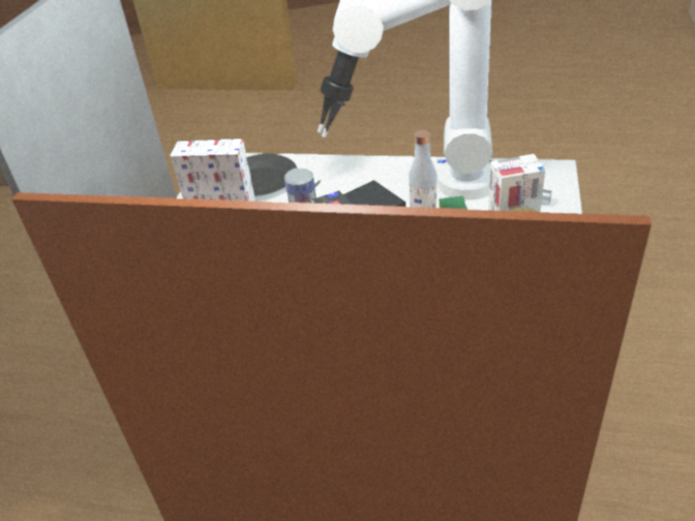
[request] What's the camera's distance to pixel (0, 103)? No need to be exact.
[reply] ~1.3 meters
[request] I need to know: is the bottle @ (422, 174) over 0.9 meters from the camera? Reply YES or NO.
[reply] YES
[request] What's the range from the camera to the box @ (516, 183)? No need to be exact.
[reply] ~1.4 meters
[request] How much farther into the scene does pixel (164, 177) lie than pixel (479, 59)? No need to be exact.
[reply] ~0.5 meters
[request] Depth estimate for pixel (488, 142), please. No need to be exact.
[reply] ~1.5 meters
